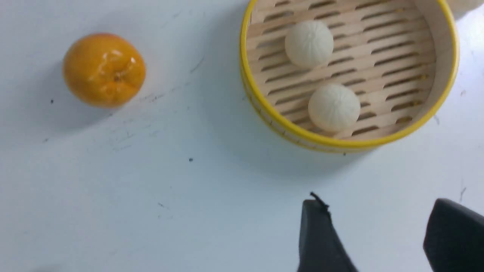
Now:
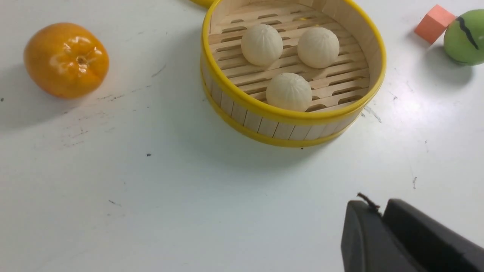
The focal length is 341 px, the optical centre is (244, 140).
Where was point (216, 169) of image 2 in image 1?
[255, 177]
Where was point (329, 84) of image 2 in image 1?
[384, 86]
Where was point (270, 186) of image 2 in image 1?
[307, 195]
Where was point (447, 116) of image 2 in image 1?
out of view
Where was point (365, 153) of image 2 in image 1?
[414, 159]
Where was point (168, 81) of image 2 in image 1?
[207, 75]
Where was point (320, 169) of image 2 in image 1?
[361, 178]
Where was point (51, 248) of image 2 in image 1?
[115, 248]
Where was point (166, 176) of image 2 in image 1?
[208, 184]
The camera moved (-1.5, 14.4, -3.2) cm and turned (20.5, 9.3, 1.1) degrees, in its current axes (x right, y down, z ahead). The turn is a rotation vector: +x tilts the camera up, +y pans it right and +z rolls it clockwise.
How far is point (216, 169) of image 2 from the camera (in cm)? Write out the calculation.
Same point in image 1: (255, 177)
Lens distortion: small
Without the rotation = (255, 177) rotated by (-20.5, -9.3, -1.1) degrees = (199, 313)
Shift in y = 313 - 169 = 144 px
Pixels from centre = 313 - 140 = 173 px
Depth = (focal length * move down - pixels from centre * move ahead) / shift = (341 * 14.4 - 173 * (-3.2)) / 144 = (4910.4 - (-553.6)) / 144 = 5464 / 144 = 37.9 cm
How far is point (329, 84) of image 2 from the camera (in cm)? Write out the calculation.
Same point in image 1: (384, 86)
Lens distortion: small
Without the rotation = (384, 86) rotated by (-20.5, -9.3, -1.1) degrees = (323, 207)
Shift in y = 207 - 84 = 123 px
Pixels from centre = 207 - 140 = 67 px
Depth = (focal length * move down - pixels from centre * move ahead) / shift = (341 * 14.4 - 67 * (-3.2)) / 123 = (4910.4 - (-214.4)) / 123 = 5124.8 / 123 = 41.7 cm
